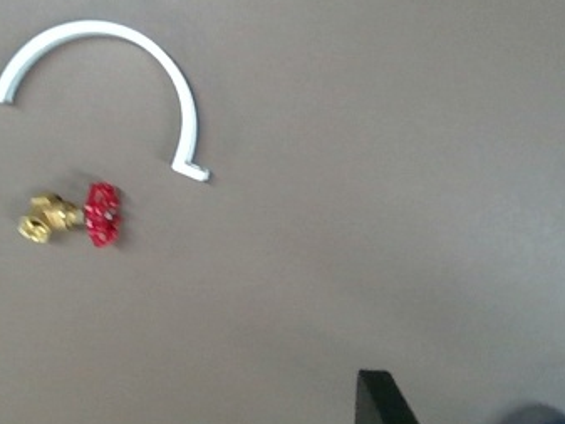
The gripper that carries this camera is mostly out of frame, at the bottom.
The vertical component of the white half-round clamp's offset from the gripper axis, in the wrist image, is 5.2 in up.
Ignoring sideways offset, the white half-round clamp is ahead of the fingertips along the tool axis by 14.4 in.
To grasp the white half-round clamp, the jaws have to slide left.
